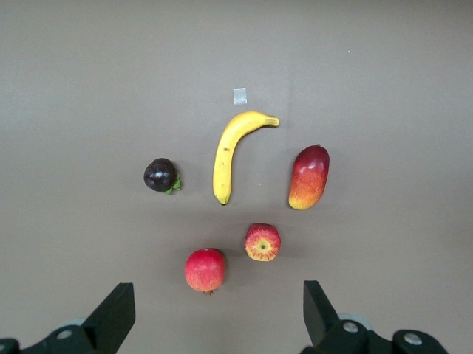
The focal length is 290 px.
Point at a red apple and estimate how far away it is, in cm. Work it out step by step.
Position in the image: (261, 240)
Edge pixels: (262, 223), (262, 260)
Apparent size = 260 − 223 = 37 px
Actual size ≈ 6.5 cm
Distance from the camera = focal length × actual size / apparent size = 290 × 6.5 / 37 = 50.9 cm
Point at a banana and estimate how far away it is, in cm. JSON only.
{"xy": [247, 122], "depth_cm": 51.1}
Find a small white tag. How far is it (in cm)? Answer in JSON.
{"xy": [239, 92], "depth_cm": 53.6}
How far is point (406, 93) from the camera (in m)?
0.521
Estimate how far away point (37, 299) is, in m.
0.609
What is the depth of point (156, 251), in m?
0.582
